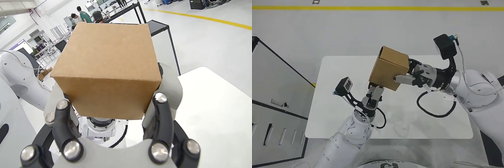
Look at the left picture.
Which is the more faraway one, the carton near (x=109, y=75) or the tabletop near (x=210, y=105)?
tabletop
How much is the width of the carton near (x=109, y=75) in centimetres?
7.7
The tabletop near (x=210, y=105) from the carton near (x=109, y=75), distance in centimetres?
63.7
